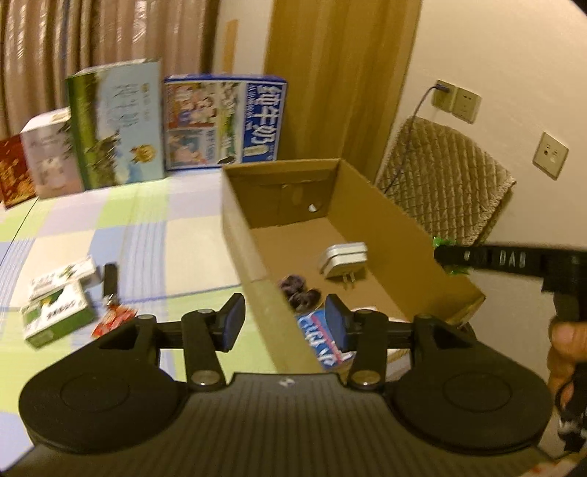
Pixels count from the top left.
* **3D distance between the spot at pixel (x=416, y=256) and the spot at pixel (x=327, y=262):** 127 millimetres.
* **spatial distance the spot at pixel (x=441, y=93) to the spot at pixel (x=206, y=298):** 845 millimetres.
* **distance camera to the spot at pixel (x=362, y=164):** 961 millimetres.
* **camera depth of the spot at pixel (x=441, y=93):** 672 millimetres.
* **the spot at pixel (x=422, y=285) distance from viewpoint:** 338 millimetres.
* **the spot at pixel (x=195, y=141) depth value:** 590 millimetres.
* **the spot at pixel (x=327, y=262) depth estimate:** 394 millimetres.
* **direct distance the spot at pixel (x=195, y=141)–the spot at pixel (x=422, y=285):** 548 millimetres.
